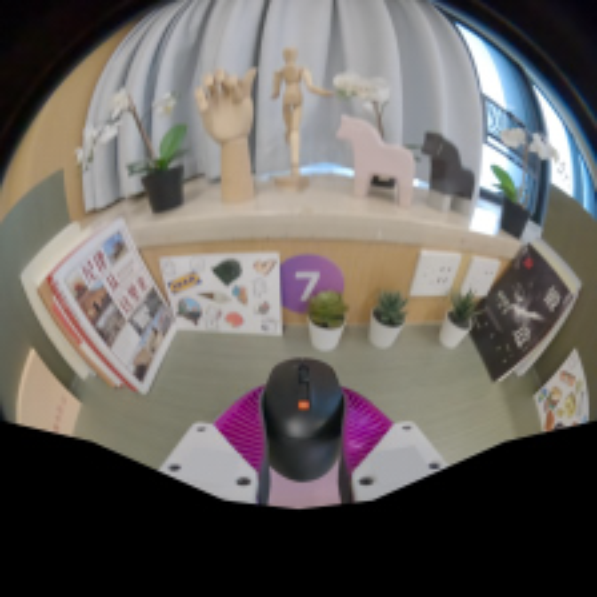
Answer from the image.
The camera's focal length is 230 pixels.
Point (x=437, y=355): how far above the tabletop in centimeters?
0.0
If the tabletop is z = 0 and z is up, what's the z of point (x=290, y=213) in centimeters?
21.3
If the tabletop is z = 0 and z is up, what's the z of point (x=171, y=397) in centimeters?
0.0
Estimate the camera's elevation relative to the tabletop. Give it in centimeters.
31.4
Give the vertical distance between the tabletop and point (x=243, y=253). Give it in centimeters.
15.1
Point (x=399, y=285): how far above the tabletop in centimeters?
9.4
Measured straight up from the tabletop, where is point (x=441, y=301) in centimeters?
6.0
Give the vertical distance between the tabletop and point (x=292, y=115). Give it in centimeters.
37.0
